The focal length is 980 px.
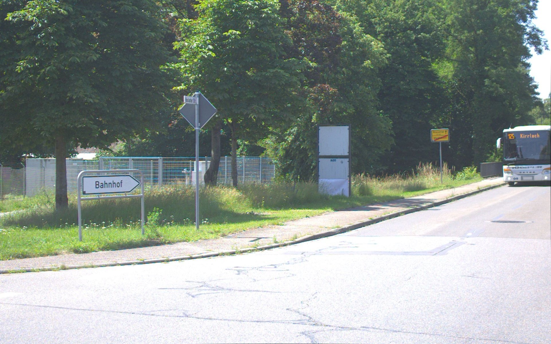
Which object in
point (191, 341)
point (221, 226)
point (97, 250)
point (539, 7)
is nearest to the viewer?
point (191, 341)

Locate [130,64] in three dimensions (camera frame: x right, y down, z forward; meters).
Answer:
(-3.63, -2.62, 24.91)

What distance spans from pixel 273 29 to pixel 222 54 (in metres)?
1.74

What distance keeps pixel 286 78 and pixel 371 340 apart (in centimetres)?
2102

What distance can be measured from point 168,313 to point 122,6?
705 inches

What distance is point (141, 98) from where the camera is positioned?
2579 cm

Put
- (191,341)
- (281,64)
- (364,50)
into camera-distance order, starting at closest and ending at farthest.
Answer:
(191,341), (281,64), (364,50)

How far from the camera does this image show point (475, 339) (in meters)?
8.35

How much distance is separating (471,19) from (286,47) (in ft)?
140

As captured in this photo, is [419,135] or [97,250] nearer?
[97,250]

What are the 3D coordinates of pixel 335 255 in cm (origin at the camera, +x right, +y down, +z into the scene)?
(101, 142, 1612)

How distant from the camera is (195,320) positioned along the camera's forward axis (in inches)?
374

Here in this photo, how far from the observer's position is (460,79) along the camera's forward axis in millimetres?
78313

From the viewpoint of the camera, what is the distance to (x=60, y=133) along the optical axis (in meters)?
25.4

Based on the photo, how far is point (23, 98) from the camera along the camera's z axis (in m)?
26.1

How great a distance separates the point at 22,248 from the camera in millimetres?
16360

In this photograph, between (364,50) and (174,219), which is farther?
(364,50)

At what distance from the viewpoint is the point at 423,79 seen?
70222mm

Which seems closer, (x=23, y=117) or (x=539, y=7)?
(x=23, y=117)

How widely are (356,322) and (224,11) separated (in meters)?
21.3

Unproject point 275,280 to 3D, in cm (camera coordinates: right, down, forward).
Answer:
(2, 143, 1261)

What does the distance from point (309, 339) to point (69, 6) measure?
1676 cm

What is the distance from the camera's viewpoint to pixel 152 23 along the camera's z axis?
26.0 metres
